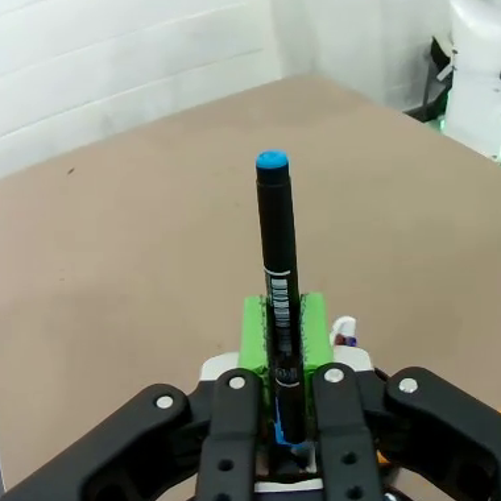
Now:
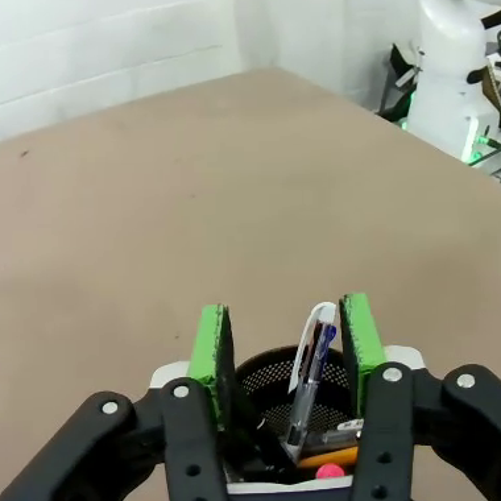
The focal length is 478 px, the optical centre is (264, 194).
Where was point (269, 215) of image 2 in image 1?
[307, 223]
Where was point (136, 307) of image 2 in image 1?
[181, 317]
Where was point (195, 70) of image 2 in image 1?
[237, 75]
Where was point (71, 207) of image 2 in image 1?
[118, 222]
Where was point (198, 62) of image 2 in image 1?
[239, 67]
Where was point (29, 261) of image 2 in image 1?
[79, 275]
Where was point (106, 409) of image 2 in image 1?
on the gripper
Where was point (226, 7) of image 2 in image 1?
[263, 11]
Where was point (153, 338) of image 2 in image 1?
[197, 345]
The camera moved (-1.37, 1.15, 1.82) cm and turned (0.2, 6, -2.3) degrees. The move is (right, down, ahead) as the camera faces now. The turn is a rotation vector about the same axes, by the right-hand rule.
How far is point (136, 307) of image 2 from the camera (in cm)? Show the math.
Same point in image 1: (181, 317)
Lens distortion: too large to triangulate
Depth ~ 37.4 cm
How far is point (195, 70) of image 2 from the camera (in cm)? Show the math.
Same point in image 1: (237, 75)
Lens distortion: small
Corrected for the turn = (237, 75) rotated by (-0.2, -6, 2.3) degrees = (191, 73)
Disparity in x = 191 - 195 = -4 px, too small to triangulate
Depth ~ 175.5 cm
